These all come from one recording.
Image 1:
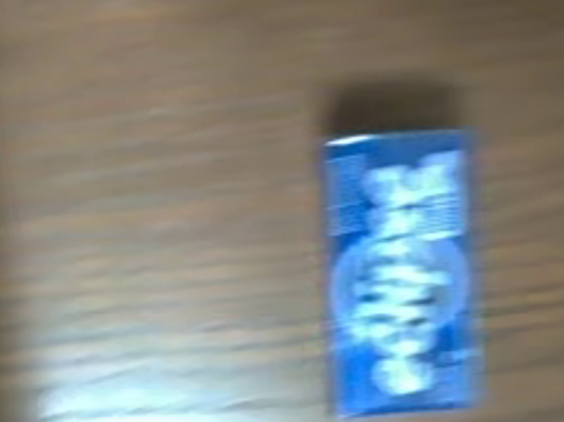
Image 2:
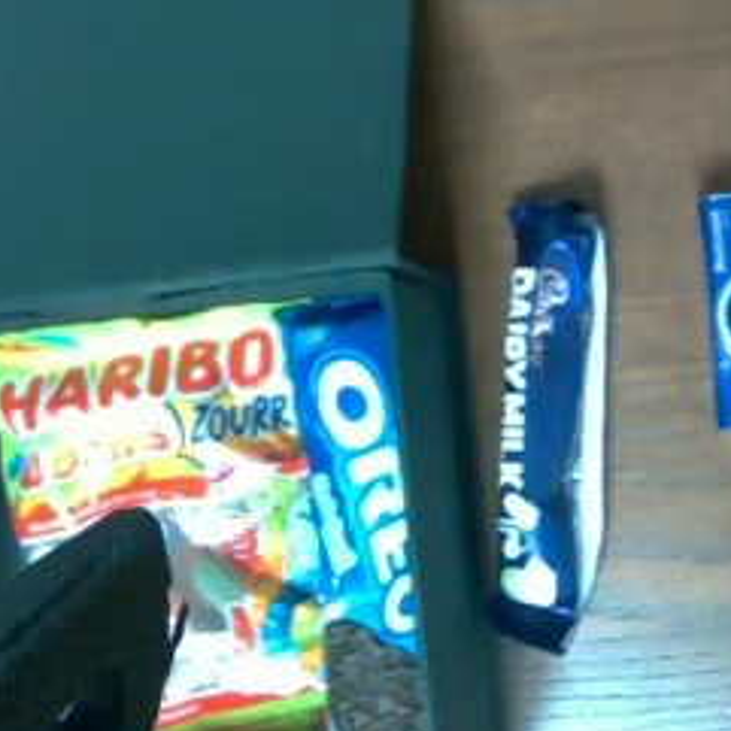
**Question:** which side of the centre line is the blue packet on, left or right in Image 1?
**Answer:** right

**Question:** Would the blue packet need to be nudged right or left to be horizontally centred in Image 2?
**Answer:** left

